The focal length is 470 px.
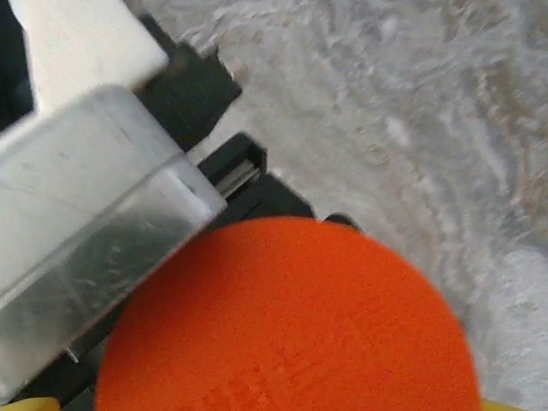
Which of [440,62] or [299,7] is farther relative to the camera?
[299,7]

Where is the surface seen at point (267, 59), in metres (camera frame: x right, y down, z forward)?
(-0.007, -0.153, 0.511)

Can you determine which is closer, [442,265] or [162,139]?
[162,139]

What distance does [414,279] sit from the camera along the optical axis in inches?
2.56

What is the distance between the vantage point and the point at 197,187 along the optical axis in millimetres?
62

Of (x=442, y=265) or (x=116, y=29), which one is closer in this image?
(x=116, y=29)

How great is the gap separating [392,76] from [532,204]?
0.165m

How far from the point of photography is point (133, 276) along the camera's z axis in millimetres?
56

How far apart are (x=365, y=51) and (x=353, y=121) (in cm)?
7.3

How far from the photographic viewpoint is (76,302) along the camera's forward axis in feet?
0.174

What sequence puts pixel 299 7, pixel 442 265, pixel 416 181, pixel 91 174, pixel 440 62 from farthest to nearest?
pixel 299 7
pixel 440 62
pixel 416 181
pixel 442 265
pixel 91 174

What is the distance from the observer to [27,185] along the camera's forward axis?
0.176 ft

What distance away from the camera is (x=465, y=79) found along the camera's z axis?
16.33 inches

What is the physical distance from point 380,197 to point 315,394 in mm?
363

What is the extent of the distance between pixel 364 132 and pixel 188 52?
37.4cm

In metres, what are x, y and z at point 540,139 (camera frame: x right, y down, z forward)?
(0.199, -0.049, 0.374)

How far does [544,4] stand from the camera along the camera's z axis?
410 millimetres

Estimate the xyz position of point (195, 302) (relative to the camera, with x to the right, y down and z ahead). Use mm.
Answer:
(-11, 13, 63)

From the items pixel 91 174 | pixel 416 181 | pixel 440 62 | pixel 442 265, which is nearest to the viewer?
pixel 91 174

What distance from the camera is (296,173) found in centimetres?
44.9

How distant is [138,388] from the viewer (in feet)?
0.190
